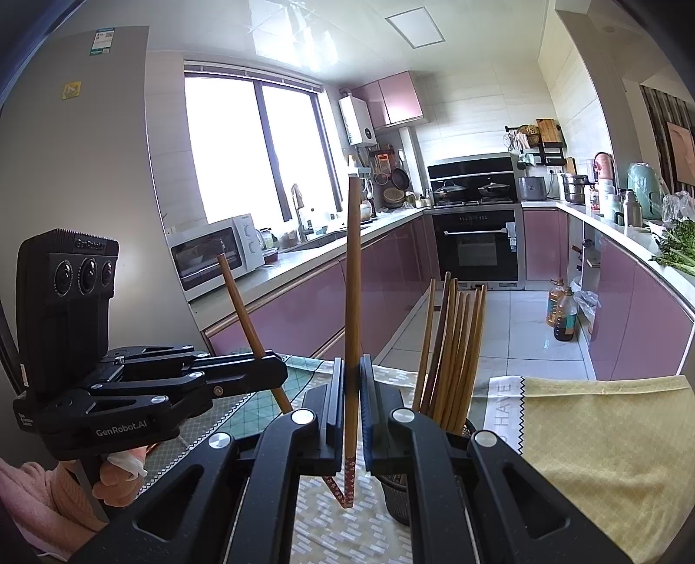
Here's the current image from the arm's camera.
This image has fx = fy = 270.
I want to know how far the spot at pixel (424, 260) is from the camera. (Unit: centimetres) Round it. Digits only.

232

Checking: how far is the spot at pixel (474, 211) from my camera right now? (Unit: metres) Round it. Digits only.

2.00

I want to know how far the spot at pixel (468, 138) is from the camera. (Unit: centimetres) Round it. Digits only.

215

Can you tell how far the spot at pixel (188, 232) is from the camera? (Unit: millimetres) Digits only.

803

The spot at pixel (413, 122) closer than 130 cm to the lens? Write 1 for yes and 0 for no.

0

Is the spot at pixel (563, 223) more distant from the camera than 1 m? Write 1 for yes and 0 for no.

1

